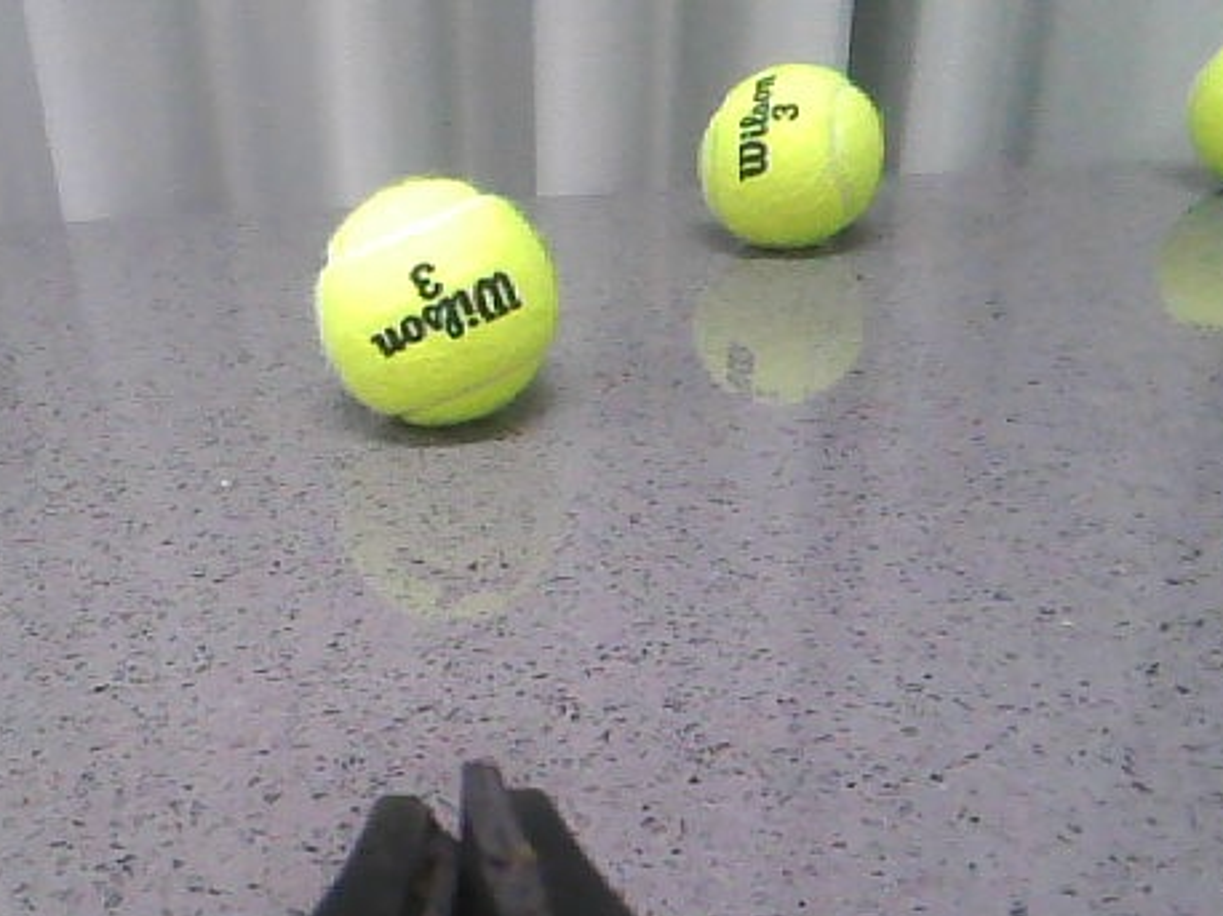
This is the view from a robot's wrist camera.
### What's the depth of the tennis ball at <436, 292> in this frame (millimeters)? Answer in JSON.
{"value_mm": 343}

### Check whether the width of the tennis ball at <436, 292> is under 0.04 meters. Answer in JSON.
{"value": false}

